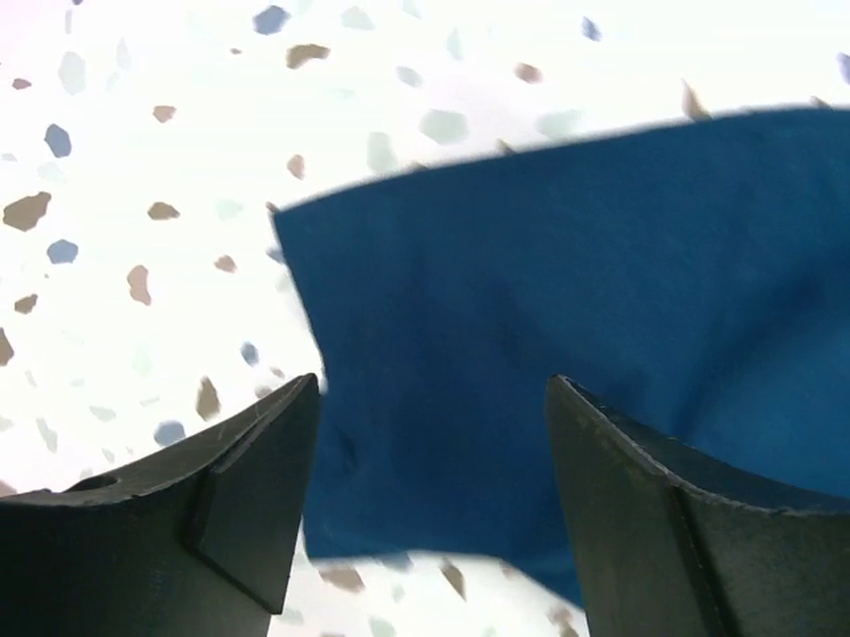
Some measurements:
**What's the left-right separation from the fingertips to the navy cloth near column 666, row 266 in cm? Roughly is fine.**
Right: 10 cm

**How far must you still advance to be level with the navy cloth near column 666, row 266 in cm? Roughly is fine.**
8 cm

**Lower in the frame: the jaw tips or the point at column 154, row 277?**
The jaw tips

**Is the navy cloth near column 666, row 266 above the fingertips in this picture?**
Yes

